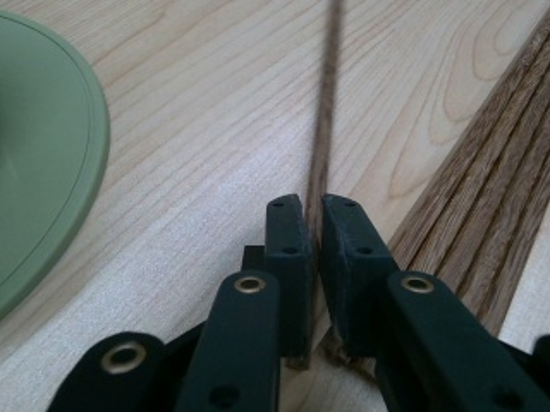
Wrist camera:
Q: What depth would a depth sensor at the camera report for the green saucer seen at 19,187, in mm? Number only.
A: 116
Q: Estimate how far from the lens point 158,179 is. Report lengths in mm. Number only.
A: 125
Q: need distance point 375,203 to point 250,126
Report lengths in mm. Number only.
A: 53
